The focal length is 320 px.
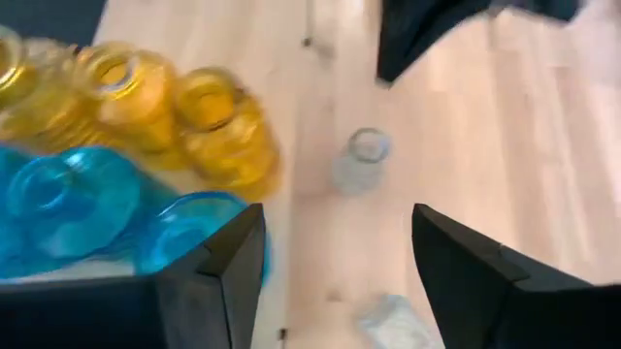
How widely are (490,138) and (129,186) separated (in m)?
0.445

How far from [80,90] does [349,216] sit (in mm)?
302

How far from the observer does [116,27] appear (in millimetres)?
301

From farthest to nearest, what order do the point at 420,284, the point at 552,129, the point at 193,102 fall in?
the point at 552,129
the point at 420,284
the point at 193,102

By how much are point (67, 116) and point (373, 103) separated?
1.172 feet

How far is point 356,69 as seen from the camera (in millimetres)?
466

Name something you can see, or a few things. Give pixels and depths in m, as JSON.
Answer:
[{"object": "amber vases", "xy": [218, 120], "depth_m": 0.167}]

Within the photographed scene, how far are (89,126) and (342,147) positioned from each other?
0.957 ft

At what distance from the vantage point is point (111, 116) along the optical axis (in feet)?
0.603

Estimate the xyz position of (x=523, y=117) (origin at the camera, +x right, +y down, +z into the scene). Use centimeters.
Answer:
(30.8, -7.9, 45.0)

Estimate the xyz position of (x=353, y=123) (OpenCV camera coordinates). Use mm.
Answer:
(62, -68, 439)

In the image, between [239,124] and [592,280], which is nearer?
[239,124]

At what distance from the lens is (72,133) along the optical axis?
0.201m

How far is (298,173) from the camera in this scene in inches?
16.32

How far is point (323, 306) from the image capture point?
0.366 meters

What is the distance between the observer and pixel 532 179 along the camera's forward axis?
0.421 m

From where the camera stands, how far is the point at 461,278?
77 millimetres

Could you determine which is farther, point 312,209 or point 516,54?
point 516,54
